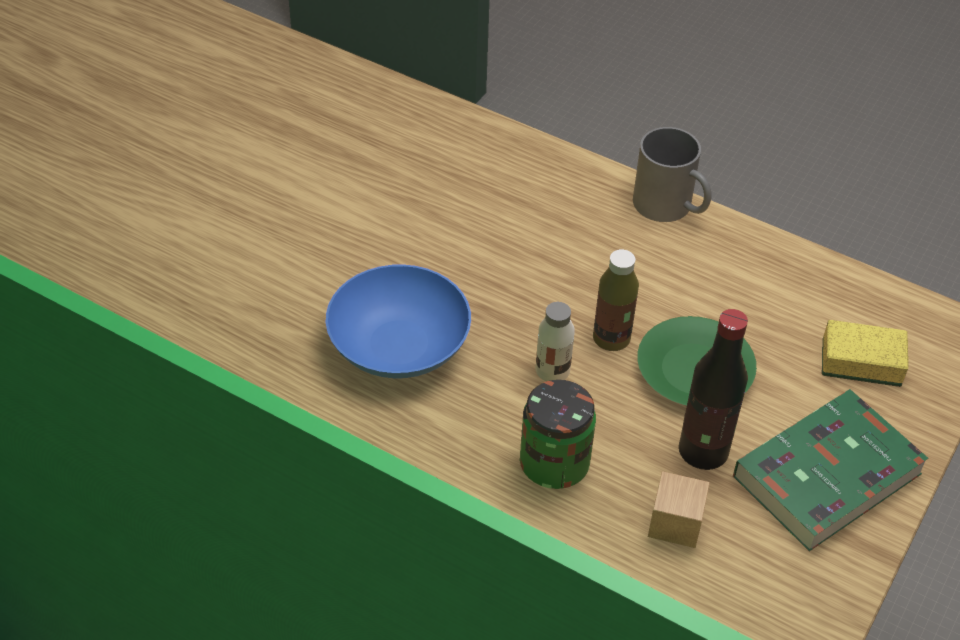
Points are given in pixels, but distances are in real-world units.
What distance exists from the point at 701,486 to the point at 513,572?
37.9 centimetres

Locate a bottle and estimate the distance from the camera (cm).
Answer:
(616,302), 177.0 cm

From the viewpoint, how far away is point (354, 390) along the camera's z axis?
1785 millimetres

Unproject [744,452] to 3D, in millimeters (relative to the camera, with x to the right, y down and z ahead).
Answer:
(313, 157, 1737)

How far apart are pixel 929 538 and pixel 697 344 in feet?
3.77

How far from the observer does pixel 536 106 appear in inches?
140.56

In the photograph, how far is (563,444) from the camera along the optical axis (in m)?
1.63

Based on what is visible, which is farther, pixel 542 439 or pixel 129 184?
pixel 129 184

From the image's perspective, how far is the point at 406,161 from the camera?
2.06 meters

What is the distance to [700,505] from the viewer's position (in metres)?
1.62

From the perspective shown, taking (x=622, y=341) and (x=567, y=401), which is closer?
(x=567, y=401)

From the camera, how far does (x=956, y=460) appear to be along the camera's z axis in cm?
288.7

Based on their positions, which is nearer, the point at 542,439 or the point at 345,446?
the point at 345,446

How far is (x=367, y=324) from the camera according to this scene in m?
1.85

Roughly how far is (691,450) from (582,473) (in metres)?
0.13

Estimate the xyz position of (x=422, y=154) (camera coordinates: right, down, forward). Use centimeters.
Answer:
(-8.1, -23.3, 207.2)

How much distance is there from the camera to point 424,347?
1.83 m

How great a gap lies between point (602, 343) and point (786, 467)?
0.28 metres
